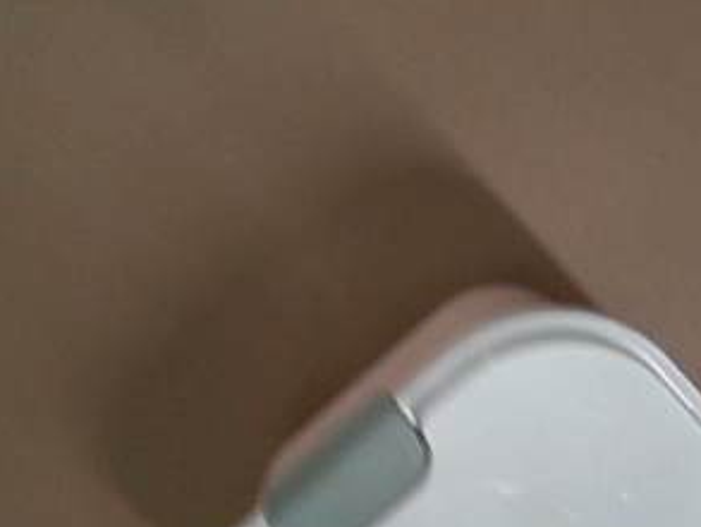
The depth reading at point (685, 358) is 19 inches.
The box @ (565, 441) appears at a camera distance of 13 inches.
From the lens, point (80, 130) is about 18 inches away.
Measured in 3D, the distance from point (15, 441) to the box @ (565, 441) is 12 inches.
